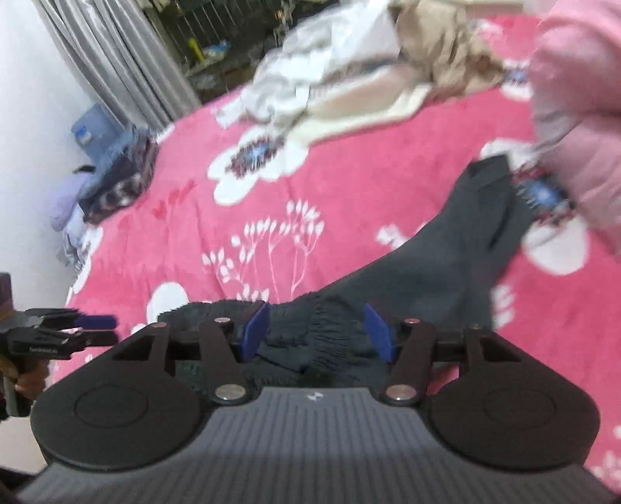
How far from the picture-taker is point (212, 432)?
41mm

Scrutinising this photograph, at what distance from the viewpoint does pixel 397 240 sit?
31.0cm

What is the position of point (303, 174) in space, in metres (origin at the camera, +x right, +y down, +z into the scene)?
(-0.016, -0.099, 0.441)

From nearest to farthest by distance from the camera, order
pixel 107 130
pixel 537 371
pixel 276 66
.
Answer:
pixel 537 371 → pixel 276 66 → pixel 107 130

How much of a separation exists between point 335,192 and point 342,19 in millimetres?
441

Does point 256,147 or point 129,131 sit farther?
point 129,131

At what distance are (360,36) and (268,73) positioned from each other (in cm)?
25.8

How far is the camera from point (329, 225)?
1.175ft

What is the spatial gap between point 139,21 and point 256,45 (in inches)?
78.49

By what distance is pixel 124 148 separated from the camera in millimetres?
596

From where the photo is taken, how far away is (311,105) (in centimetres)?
49.4

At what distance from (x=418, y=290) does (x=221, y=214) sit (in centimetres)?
33.8

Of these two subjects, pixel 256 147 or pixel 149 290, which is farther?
pixel 256 147

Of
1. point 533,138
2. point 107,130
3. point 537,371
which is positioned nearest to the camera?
point 537,371

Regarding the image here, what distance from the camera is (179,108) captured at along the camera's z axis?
1.57m

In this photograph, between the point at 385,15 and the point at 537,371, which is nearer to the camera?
the point at 537,371

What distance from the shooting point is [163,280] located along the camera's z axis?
0.41 meters

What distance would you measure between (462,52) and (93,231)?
1.01m

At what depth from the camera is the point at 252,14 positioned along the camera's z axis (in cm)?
250.3

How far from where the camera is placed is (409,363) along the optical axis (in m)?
0.07

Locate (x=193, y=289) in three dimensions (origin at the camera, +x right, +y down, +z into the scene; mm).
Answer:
(-166, 70, 374)

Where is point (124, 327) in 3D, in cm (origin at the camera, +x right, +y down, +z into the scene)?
(-30.3, 14.2, 37.7)

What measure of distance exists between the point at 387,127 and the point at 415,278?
0.31m
